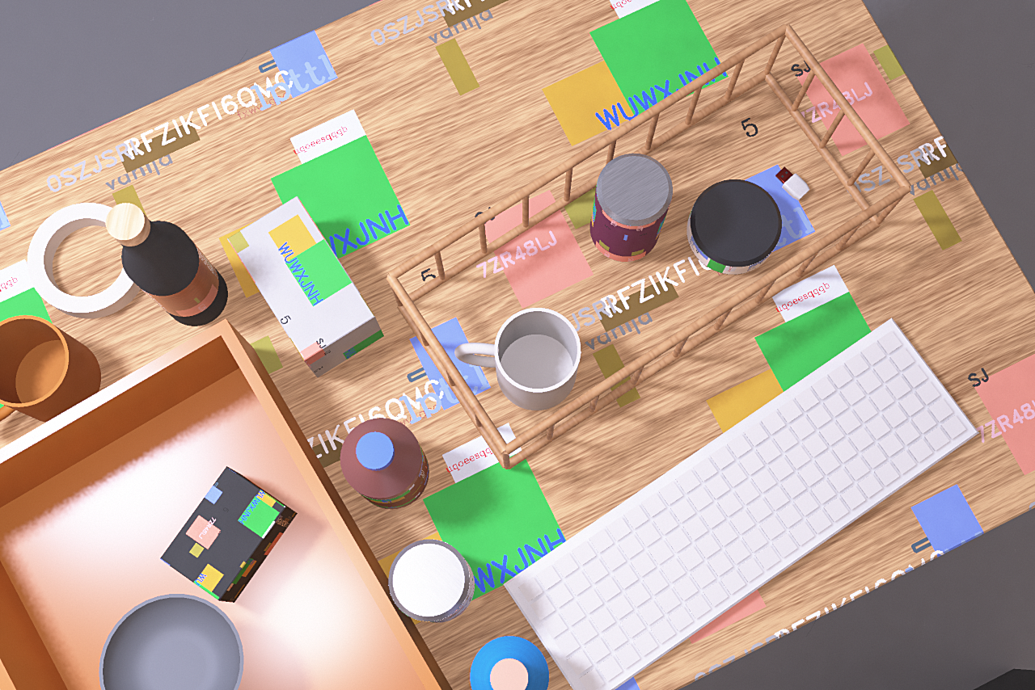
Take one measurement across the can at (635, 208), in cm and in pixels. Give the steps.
Real span ≈ 6.3 cm
Endpoints: (593, 200), (665, 214)
Apparent span = √((665 - 593)² + (214 - 200)²) = 73 px
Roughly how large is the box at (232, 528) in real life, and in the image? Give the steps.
Real span ≈ 9.7 cm
Endpoints: (194, 583), (262, 488)
Apparent span = √((262 - 194)² + (583 - 488)²) = 117 px
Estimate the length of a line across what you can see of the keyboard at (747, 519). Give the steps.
Real span ≈ 13.0 cm
Endpoints: (699, 449), (782, 570)
Apparent span = √((782 - 699)² + (570 - 449)²) = 147 px
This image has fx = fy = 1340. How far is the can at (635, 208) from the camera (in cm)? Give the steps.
Distance from the camera = focal length × real span / apparent span = 1340 × 6.3 / 73 = 115.6 cm
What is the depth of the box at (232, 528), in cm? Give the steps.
Distance from the camera = focal length × real span / apparent span = 1340 × 9.7 / 117 = 111.1 cm
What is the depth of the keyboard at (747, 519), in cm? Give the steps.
Distance from the camera = focal length × real span / apparent span = 1340 × 13.0 / 147 = 118.5 cm
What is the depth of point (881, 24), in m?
2.03
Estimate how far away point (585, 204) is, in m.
1.28
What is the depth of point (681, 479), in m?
1.21
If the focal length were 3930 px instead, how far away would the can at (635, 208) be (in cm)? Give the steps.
Distance from the camera = focal length × real span / apparent span = 3930 × 6.3 / 73 = 339.2 cm
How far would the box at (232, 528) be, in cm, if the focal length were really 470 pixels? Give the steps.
Distance from the camera = focal length × real span / apparent span = 470 × 9.7 / 117 = 39.0 cm
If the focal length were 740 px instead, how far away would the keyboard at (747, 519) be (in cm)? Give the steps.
Distance from the camera = focal length × real span / apparent span = 740 × 13.0 / 147 = 65.4 cm
